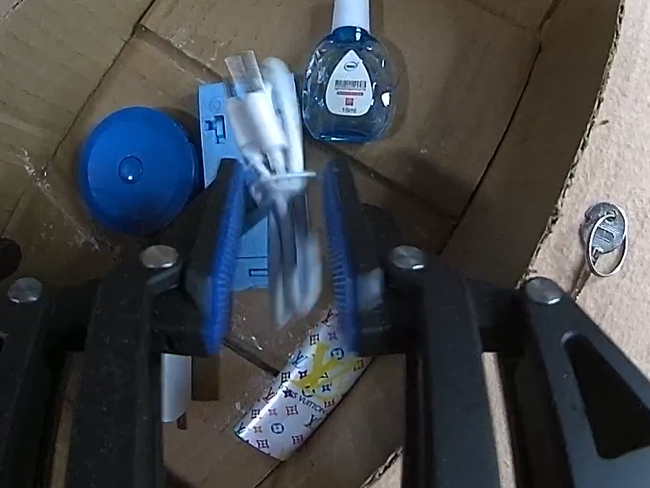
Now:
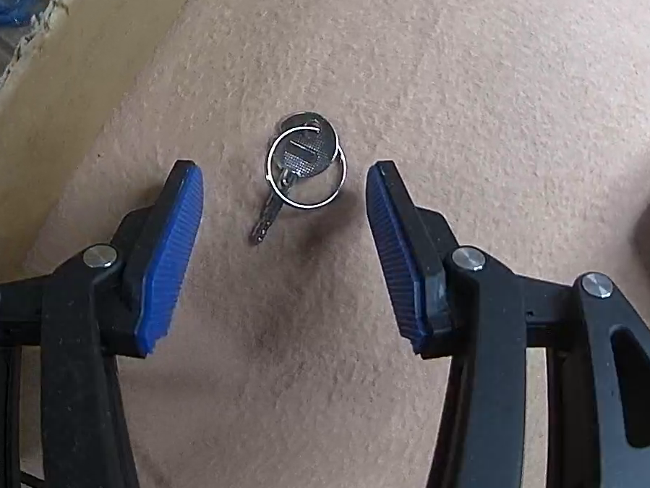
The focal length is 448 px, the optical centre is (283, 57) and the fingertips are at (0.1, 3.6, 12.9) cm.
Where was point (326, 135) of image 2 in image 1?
[619, 220]
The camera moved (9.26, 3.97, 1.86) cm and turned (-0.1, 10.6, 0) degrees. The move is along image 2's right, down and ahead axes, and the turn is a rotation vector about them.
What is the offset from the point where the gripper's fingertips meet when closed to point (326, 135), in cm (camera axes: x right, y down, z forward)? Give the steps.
Same point in image 1: (619, 220)
Lens distortion: too large to triangulate
Estimated depth ≈ 13.4 cm
Right of the camera = (x - centre x) × depth / focal length = (326 - 283) × 13.4 / 448 = 1.3 cm
Down from the camera = (y - centre y) × depth / focal length = (135 - 57) × 13.4 / 448 = 2.3 cm
From the fingertips = (right, down, depth) - fingertips = (1.3, 2.3, 13.4) - (0.1, 3.6, 12.9) = (1.2, -1.3, 0.5) cm
Would the fingertips close on that exact spot? maybe
